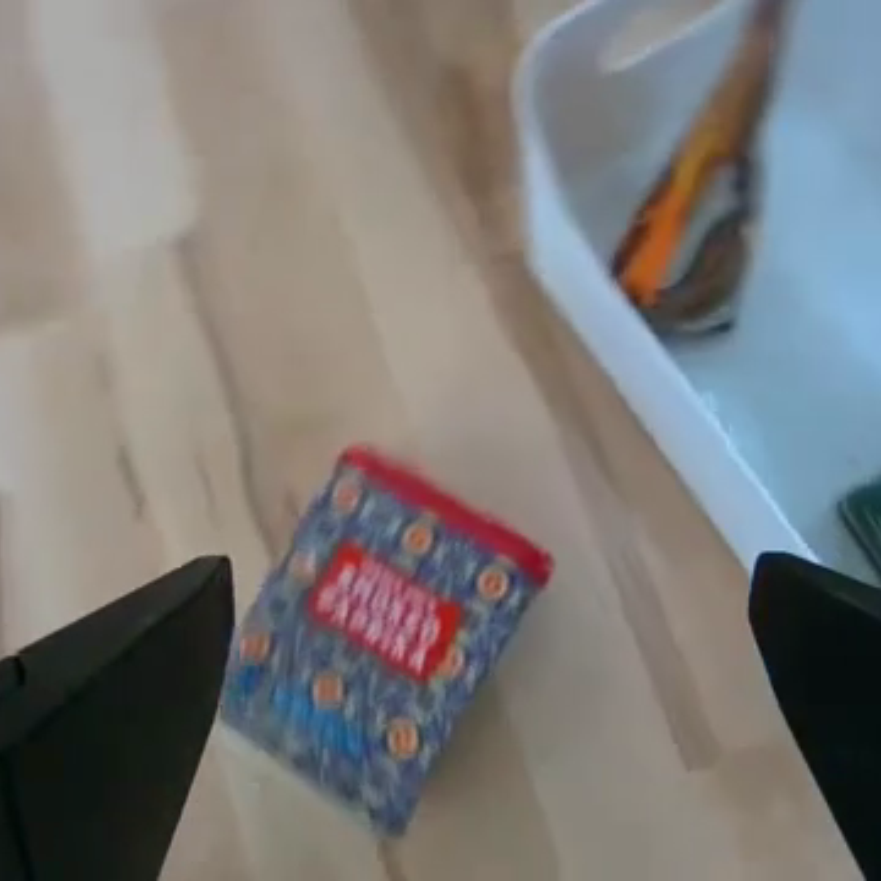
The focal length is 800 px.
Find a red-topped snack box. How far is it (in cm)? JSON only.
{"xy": [378, 630], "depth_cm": 20.3}
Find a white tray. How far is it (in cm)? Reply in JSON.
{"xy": [661, 390], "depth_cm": 21.7}
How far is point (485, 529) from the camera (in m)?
0.205
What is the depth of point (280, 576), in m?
0.208
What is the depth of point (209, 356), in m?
0.268
